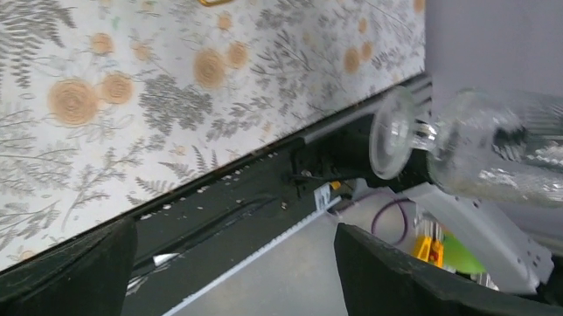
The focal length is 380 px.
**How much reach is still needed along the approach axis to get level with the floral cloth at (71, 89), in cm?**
About 18.5 centimetres.

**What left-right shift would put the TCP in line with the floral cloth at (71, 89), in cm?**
About 14.3 centimetres left.

